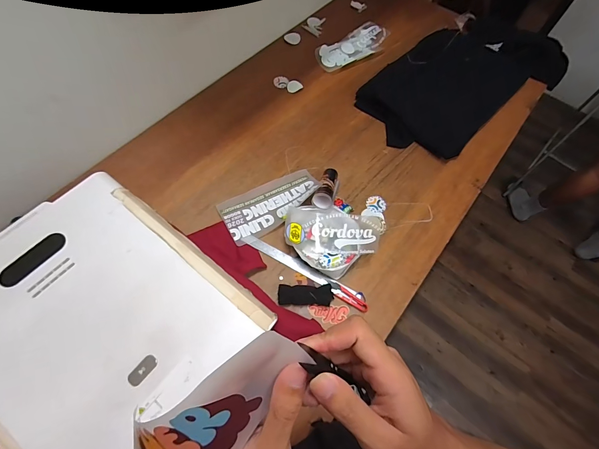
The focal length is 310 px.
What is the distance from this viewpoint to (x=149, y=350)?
528 millimetres

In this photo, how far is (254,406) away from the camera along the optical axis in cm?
19.5

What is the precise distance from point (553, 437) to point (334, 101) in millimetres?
1674

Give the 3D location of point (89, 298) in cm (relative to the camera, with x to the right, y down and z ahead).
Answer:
(-37.1, 13.1, 54.9)

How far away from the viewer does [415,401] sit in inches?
7.85

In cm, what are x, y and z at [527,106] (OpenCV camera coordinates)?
(78.9, -40.8, 107.6)

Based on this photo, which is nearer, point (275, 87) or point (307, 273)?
point (307, 273)

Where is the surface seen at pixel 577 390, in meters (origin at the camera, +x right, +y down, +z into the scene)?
(1.268, 0.760, 1.421)

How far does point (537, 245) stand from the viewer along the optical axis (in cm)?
173.1

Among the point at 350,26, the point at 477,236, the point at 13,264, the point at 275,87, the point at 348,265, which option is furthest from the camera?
the point at 477,236

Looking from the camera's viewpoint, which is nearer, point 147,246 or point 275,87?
point 147,246

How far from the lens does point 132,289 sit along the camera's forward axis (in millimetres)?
563

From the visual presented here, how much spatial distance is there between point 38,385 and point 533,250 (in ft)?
6.945

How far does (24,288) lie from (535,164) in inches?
90.63

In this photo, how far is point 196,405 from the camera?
6.64 inches

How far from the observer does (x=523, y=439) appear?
134.0cm

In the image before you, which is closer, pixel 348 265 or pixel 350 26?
pixel 348 265

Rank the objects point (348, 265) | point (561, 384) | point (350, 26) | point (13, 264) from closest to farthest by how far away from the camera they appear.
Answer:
1. point (13, 264)
2. point (348, 265)
3. point (350, 26)
4. point (561, 384)

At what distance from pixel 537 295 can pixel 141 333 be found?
184.9cm

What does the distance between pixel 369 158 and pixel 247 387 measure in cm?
85.1

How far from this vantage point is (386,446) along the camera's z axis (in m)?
0.192

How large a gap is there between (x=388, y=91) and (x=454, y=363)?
1.239 m

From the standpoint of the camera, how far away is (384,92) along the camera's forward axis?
1.035 meters
